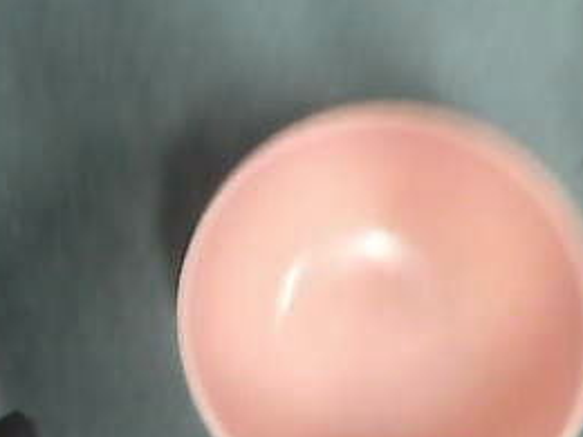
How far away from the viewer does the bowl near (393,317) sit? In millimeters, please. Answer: 342 mm
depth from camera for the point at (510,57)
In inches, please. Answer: 14.7 in
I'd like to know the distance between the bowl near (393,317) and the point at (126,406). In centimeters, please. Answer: 9.0 cm
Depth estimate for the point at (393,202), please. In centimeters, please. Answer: 33.7 cm
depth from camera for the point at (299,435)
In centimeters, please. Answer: 31.2 cm
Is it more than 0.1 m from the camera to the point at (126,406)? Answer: yes
